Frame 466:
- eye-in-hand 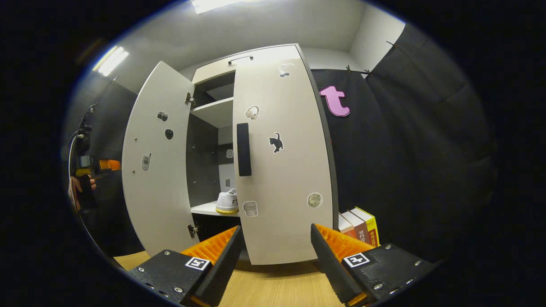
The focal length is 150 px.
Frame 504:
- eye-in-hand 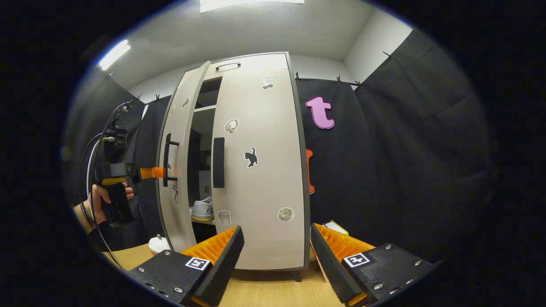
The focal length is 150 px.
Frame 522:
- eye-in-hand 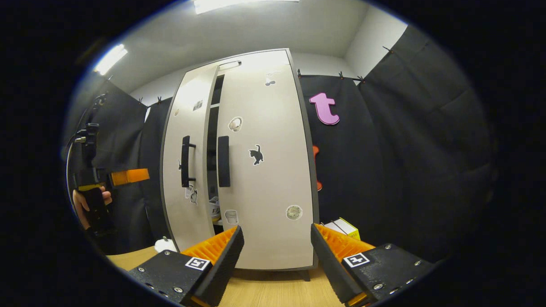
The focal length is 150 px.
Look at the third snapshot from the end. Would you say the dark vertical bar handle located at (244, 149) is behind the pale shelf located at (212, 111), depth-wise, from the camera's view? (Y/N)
N
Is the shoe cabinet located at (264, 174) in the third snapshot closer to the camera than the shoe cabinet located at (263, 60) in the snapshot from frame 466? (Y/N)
Y
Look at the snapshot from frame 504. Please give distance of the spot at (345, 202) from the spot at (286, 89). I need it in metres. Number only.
0.751
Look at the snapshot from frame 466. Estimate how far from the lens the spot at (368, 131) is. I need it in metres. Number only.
0.782
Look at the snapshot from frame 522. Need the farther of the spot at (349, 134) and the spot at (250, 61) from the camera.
spot at (349, 134)
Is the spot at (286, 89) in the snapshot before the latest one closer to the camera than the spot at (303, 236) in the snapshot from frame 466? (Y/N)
N
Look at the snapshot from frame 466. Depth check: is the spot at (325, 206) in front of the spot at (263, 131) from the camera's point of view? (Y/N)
Y
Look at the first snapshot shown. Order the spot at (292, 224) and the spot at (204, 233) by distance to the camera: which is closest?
spot at (292, 224)
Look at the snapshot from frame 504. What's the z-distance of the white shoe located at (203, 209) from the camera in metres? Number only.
0.389
